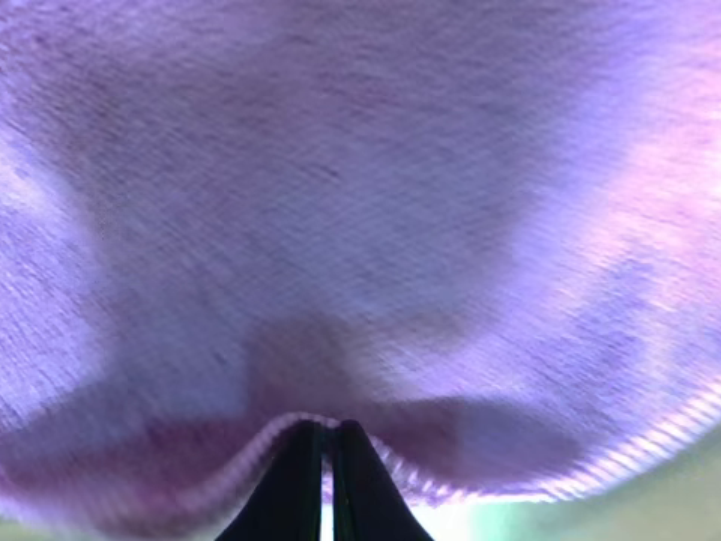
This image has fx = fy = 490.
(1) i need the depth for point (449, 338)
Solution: Approx. 0.096m
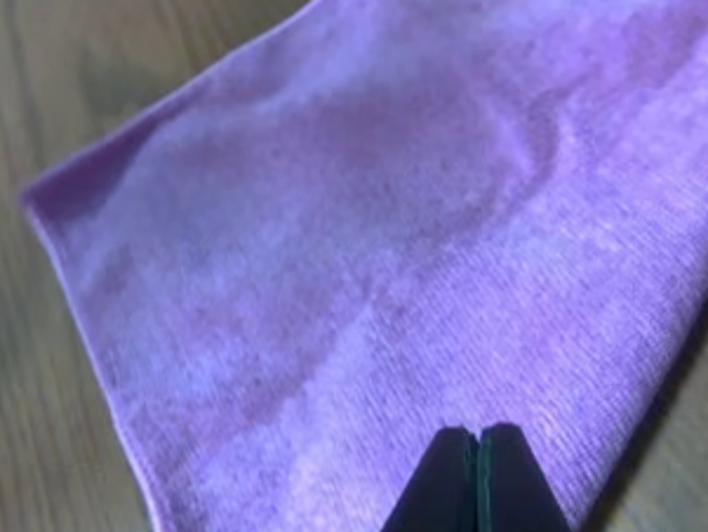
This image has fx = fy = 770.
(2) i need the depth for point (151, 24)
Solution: Approx. 0.360m
